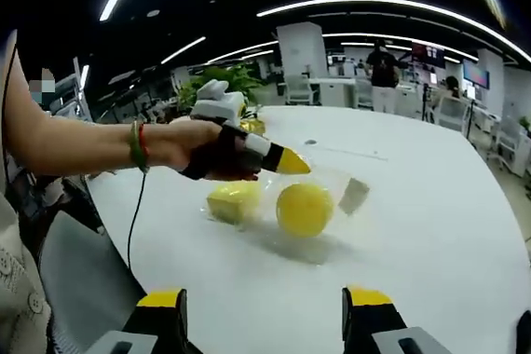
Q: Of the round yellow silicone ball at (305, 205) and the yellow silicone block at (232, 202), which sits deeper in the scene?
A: The yellow silicone block.
